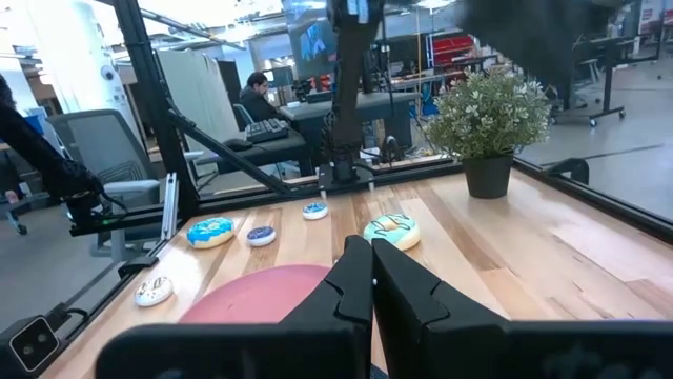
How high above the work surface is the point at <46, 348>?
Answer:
1.0 inches
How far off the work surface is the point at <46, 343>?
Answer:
1.1 inches
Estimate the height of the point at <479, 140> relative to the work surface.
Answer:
4.3 inches
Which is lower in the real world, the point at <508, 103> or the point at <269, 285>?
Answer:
the point at <269, 285>
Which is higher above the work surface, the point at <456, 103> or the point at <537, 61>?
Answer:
the point at <537, 61>
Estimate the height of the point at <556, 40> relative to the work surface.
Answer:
9.9 inches
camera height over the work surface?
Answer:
10.2 inches
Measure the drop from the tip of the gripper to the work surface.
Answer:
8.0 inches
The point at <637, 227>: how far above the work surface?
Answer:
0.0 inches
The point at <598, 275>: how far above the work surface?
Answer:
0.0 inches
